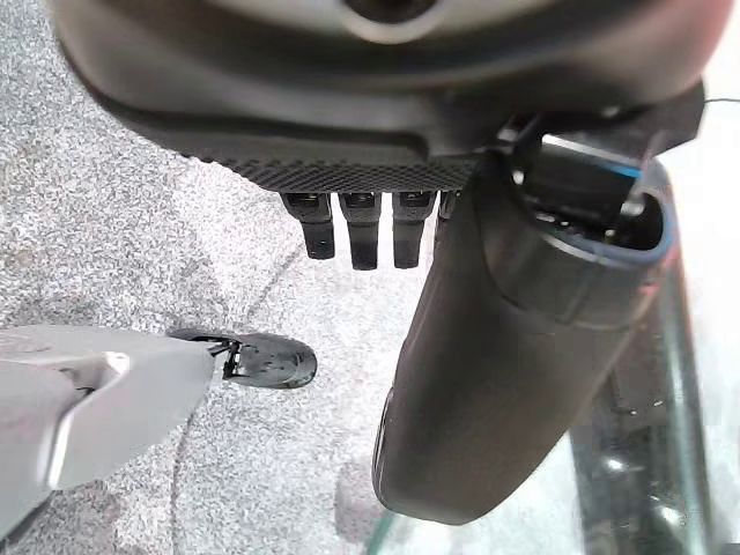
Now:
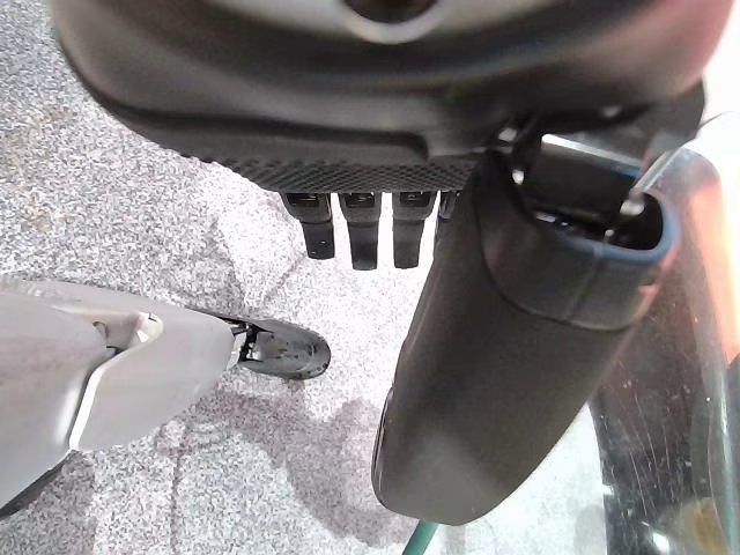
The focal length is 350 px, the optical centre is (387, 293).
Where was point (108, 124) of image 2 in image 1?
[80, 154]
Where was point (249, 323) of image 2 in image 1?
[232, 339]
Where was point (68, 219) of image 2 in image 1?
[49, 251]
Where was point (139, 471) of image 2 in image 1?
[137, 489]
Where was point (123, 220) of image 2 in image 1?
[102, 247]
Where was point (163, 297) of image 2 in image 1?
[147, 320]
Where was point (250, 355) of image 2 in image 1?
[236, 371]
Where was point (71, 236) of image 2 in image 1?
[53, 267]
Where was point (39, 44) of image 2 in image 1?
[7, 80]
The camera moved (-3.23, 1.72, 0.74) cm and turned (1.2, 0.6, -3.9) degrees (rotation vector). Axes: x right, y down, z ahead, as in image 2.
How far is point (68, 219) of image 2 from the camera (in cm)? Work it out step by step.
Match in image 1: (49, 251)
Lens distortion: small
With the camera's turn undone = (49, 251) rotated by (-1.2, -0.6, 3.9) degrees = (46, 235)
Disparity in x = 46 - 68 = -22 px
Pixels from centre = 46 - 387 = -341 px
Depth = (focal length * move right - pixels from centre * move ahead) / disparity = (350 * (-3.23) - (-341) * 0.74) / (-22) = (-1130.5 - (-252.34)) / (-22) = -878.16 / (-22) = 39.9 cm
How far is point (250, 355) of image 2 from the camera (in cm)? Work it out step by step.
Match in image 1: (236, 371)
Lens distortion: small
With the camera's turn undone = (236, 371) rotated by (-1.2, -0.6, 3.9) degrees = (226, 368)
Disparity in x = 226 - 250 = -24 px
Pixels from centre = 226 - 387 = -161 px
Depth = (focal length * move right - pixels from centre * move ahead) / disparity = (350 * (-3.23) - (-161) * 0.74) / (-24) = (-1130.5 - (-119.14)) / (-24) = -1011.36 / (-24) = 42.1 cm
